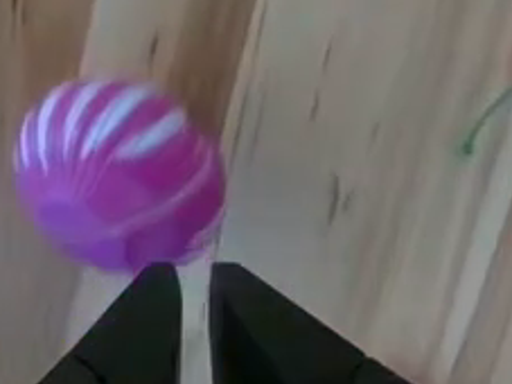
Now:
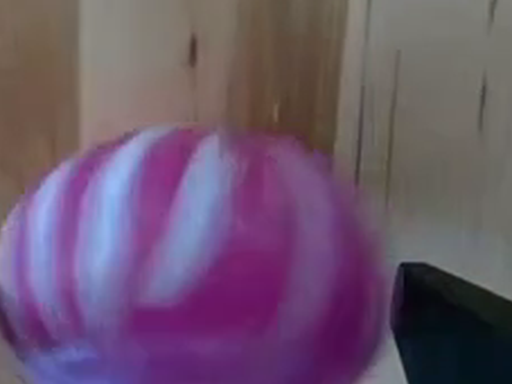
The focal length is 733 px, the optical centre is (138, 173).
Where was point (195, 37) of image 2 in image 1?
[156, 38]
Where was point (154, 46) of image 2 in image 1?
[132, 39]
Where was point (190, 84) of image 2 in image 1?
[148, 65]
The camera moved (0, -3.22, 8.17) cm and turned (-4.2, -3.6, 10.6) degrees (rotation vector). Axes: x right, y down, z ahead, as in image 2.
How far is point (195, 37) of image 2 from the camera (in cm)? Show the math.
Same point in image 1: (156, 38)
Lens distortion: small
Without the rotation = (156, 38) rotated by (4.2, 3.6, -10.6) degrees = (172, -24)
Shift in y = -24 - 37 = -61 px
Pixels from centre = -24 - 173 = -197 px
Depth = (focal length × move down - pixels from centre × move ahead) / shift = (733 × (-3.22) - (-197) × 8.17) / (-61) = (-2360.26 - (-1609.49)) / (-61) = -750.77 / (-61) = 12.3 cm
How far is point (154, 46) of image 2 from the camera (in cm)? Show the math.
Same point in image 1: (132, 39)
Lens distortion: small
Without the rotation = (132, 39) rotated by (4.2, 3.6, -10.6) degrees = (148, -18)
Shift in y = -18 - 46 = -64 px
Pixels from centre = -18 - 173 = -191 px
Depth = (focal length × move down - pixels from centre × move ahead) / shift = (733 × (-3.22) - (-191) × 8.17) / (-64) = (-2360.26 - (-1560.47)) / (-64) = -799.79 / (-64) = 12.5 cm
